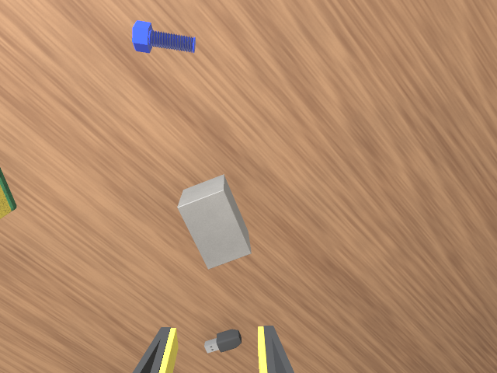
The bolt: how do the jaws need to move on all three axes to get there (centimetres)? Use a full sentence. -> Expressed in the hand's own frame, the displacement to the bolt is 4.1 centimetres left, 11.6 centimetres up and 12.5 centimetres forward.
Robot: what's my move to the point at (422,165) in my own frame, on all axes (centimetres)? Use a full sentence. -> Using the gripper's own axes, the move from the fingertips to the point at (422,165) is 15.2 centimetres right, 2.6 centimetres up and 14.3 centimetres forward.
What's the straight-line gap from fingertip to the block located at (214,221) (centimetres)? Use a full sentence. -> From the fingertips, the distance to the block located at (214,221) comes to 10.0 centimetres.
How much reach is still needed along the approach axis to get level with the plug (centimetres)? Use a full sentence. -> Along the gripper's pointing direction, the plug lies ahead of the fingertips by 12.0 centimetres.
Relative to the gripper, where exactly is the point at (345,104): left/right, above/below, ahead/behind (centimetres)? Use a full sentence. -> Relative to the gripper's fingertips, the point at (345,104) is positioned 8.6 centimetres right, 7.4 centimetres up and 14.1 centimetres forward.
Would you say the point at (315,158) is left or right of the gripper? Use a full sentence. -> In this image, the point at (315,158) sits on the gripper's right.
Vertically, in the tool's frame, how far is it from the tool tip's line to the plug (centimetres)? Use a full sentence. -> Aligning the fingers with the plug, as seen in the wrist camera, takes a vertical move of 12.6 centimetres down.
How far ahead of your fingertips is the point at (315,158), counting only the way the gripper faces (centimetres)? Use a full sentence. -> The approach depth from the fingertips to the point at (315,158) is about 13.9 centimetres.
